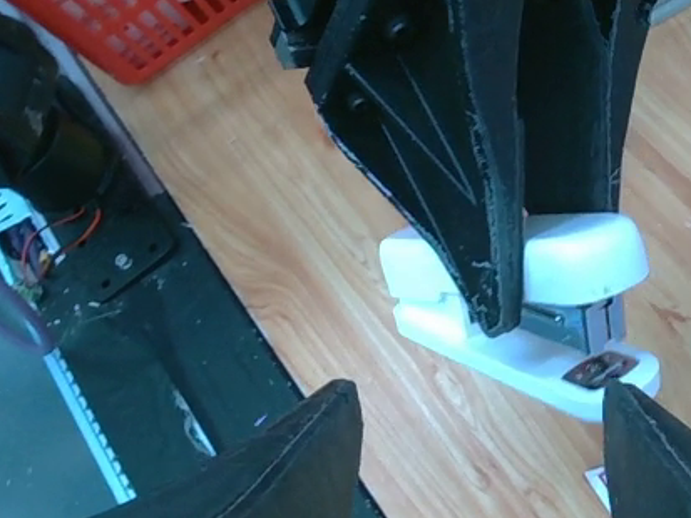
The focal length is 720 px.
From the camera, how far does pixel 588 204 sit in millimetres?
185

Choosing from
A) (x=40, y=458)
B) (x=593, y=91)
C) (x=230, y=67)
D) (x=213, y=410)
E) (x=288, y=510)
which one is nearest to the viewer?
(x=288, y=510)

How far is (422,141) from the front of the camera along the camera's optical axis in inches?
7.19

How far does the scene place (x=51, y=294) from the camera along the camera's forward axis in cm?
54.4

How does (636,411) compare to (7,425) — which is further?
(7,425)

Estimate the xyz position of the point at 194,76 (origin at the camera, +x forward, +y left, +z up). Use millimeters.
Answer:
(588, 110, 138)

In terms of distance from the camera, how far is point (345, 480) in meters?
0.132

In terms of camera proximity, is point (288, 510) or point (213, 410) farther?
point (213, 410)

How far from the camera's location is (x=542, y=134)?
0.194m

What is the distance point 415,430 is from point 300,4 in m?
0.291

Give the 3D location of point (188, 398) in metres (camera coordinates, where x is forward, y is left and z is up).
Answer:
(0.479, 0.097, -0.090)

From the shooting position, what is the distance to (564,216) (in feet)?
0.615

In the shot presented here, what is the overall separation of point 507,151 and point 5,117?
0.375m

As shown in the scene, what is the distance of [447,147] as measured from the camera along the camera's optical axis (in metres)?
0.181

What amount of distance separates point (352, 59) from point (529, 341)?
8.8cm

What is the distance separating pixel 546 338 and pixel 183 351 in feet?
1.134

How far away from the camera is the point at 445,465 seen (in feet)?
1.344

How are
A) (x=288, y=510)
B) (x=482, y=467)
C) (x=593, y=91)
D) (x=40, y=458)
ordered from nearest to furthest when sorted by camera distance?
(x=288, y=510), (x=593, y=91), (x=482, y=467), (x=40, y=458)

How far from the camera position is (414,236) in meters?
0.232

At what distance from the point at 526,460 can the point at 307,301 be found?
6.94 inches

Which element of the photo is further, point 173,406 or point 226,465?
point 173,406

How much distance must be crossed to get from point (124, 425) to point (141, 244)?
125 millimetres

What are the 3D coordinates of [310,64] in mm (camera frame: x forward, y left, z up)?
(197, 8, 51)
